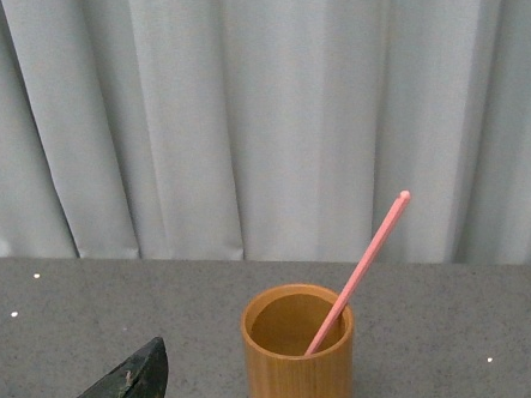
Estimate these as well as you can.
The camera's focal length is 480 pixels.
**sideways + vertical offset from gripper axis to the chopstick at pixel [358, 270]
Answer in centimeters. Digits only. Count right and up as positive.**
[+2.3, -11.8]

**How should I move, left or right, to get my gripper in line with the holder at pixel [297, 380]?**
left

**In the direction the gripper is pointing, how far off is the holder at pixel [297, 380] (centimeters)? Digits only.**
15.8

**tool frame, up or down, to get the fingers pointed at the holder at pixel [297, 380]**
down

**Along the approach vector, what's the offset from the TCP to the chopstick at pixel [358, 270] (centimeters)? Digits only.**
21.1

